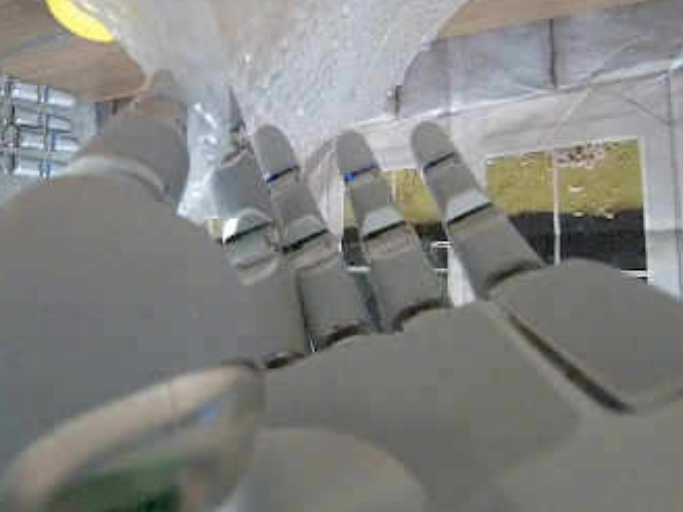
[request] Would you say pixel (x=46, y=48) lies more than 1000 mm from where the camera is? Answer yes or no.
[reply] no
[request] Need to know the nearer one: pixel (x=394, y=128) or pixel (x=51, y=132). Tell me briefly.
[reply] Pixel (x=51, y=132), I think.
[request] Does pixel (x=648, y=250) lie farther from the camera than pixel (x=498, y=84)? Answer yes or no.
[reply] no
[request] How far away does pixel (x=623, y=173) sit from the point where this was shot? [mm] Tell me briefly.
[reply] Approximately 482 mm.
